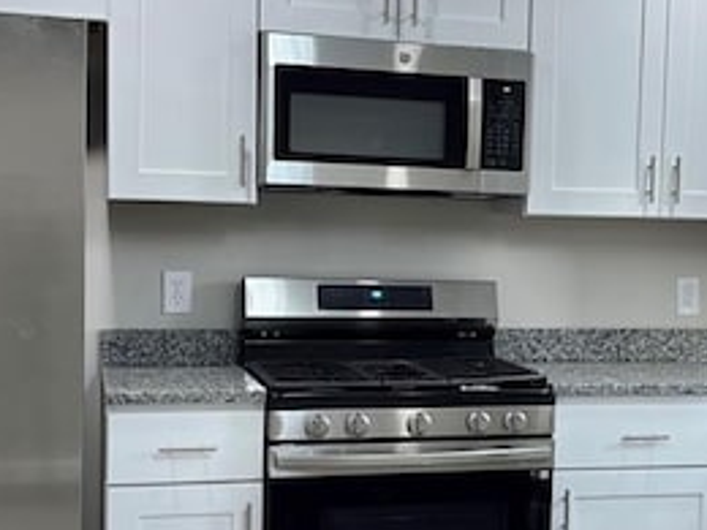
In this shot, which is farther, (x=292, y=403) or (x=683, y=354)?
(x=683, y=354)

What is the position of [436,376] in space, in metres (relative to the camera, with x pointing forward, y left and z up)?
(3.66, -0.21, -0.29)

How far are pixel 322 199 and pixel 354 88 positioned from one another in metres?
0.43

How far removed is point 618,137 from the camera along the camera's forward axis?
3977mm

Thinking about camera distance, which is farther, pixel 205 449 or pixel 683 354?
pixel 683 354

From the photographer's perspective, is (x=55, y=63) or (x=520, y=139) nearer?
(x=55, y=63)

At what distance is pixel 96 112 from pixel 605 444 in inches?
64.6

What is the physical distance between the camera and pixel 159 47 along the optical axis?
3.67 metres

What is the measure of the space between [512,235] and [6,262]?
1.64m

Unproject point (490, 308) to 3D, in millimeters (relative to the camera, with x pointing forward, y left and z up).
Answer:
(4159, -404, -128)

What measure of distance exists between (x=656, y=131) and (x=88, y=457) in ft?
6.05

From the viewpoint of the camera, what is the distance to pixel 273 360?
3977mm

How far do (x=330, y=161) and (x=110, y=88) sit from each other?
58 centimetres

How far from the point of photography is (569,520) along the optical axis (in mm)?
3670

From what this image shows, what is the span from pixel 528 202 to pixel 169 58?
1.04 meters

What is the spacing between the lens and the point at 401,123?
3824 millimetres

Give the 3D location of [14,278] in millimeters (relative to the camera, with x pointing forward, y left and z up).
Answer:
(3158, 724, -31)

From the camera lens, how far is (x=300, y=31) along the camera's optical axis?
12.3 feet

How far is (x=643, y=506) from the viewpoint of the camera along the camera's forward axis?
3.71 m

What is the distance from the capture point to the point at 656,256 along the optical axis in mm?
4347

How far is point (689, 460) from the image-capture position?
3.73m
